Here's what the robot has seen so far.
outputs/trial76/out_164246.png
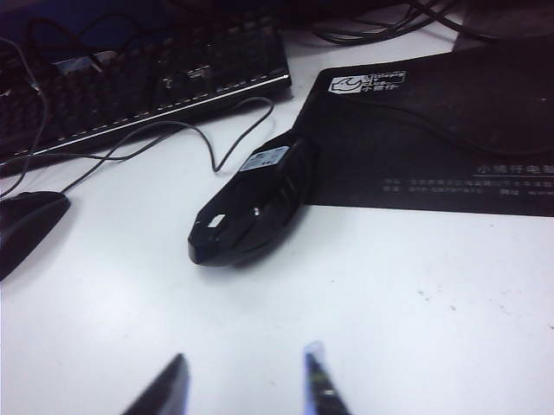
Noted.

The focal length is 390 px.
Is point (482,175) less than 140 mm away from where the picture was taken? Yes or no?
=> No
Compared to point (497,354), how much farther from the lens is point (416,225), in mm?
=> 65 mm, approximately.
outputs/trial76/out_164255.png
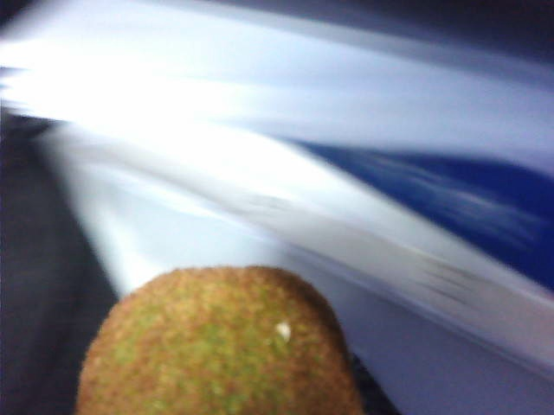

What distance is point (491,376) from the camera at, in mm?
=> Close to 104 mm.
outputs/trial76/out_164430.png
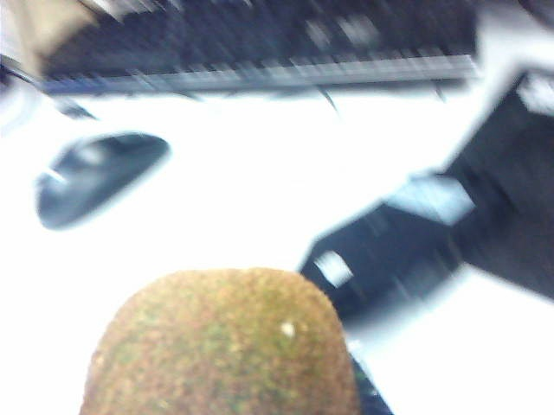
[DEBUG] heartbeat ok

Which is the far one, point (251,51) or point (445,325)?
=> I think point (251,51).
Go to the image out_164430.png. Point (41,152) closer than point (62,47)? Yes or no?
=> Yes
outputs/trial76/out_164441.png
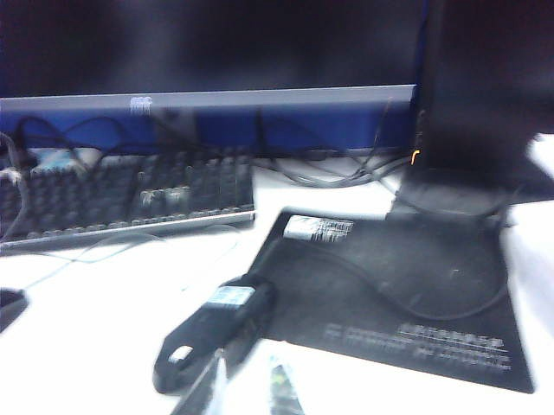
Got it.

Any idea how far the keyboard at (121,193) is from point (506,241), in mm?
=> Just about 445 mm.
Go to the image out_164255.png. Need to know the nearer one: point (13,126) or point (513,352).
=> It's point (513,352).
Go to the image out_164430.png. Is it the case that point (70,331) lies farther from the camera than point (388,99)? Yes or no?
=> No
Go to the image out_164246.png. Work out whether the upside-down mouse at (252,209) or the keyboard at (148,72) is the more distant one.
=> The keyboard is farther.
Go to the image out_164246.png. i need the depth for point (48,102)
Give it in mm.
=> The camera is 458 mm from point (48,102).
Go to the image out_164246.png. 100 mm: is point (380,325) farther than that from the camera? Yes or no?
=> Yes
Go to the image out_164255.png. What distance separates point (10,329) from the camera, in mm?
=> It's about 151 mm away.
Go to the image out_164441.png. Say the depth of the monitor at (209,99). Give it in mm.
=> Close to 469 mm.
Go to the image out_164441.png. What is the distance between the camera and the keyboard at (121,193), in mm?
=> It's 483 mm away.
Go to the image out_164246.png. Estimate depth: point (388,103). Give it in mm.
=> 359 mm.
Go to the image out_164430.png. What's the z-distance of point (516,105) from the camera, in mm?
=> 287 mm from the camera.
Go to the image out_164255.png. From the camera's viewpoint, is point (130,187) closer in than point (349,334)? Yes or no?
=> No
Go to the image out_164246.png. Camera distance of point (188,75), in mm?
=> It's roughly 426 mm from the lens.
